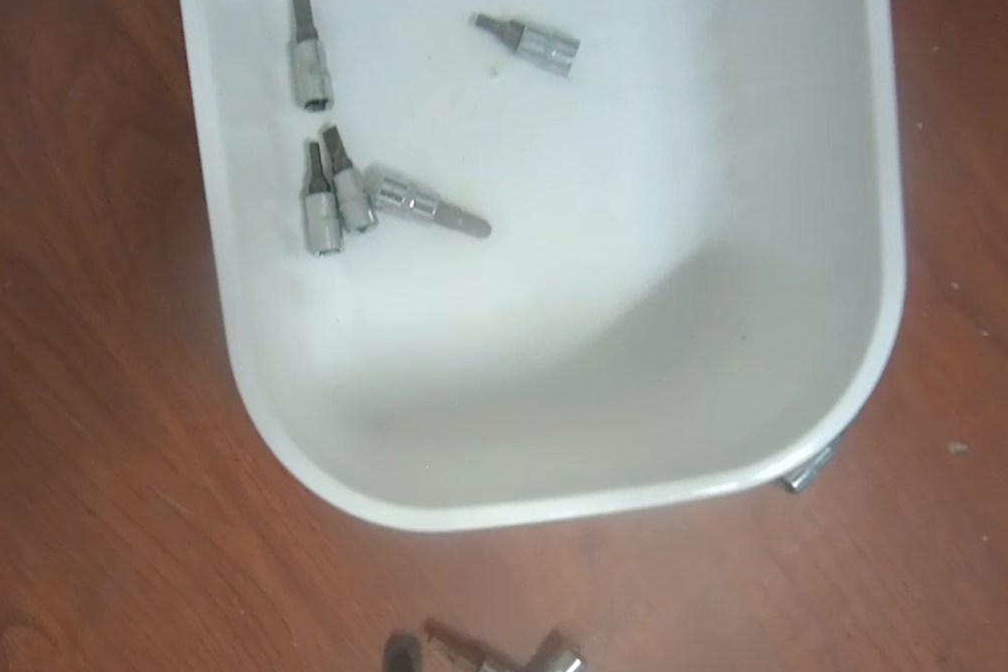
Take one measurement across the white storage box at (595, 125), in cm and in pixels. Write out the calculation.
Physical span ≈ 17.9 cm
Endpoints: (201, 154), (894, 104)
Apparent span = √((894 - 201)² + (154 - 104)²) = 695 px
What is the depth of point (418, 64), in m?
0.225
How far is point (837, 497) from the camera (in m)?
0.233
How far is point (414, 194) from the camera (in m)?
0.223
